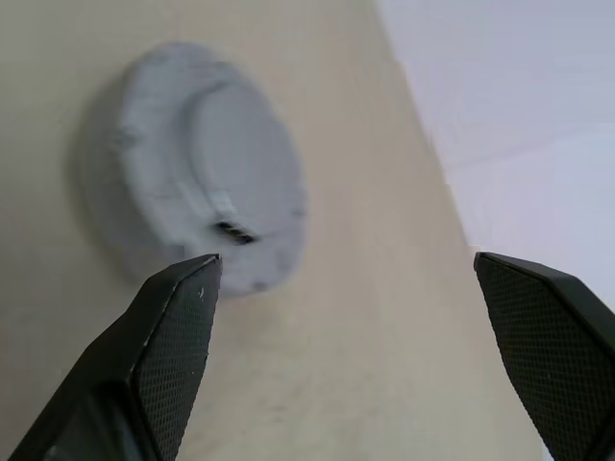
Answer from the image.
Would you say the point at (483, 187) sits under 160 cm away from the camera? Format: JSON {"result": true}
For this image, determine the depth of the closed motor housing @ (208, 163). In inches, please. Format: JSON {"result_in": 4.9}
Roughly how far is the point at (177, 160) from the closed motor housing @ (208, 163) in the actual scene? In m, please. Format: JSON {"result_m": 0.010}
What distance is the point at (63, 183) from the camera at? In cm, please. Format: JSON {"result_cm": 11.1}
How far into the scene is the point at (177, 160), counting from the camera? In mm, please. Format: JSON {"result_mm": 119}
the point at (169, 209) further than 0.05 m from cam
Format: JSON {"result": true}
